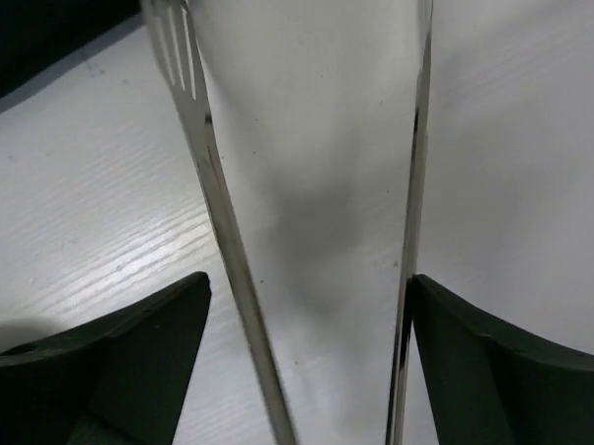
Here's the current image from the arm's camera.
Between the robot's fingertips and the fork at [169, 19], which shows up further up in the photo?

The fork at [169, 19] is further up in the photo.

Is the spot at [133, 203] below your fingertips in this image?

No.

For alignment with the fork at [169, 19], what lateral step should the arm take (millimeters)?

Something like 65 millimetres to the left.

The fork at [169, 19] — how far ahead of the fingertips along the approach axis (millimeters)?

Roughly 106 millimetres.

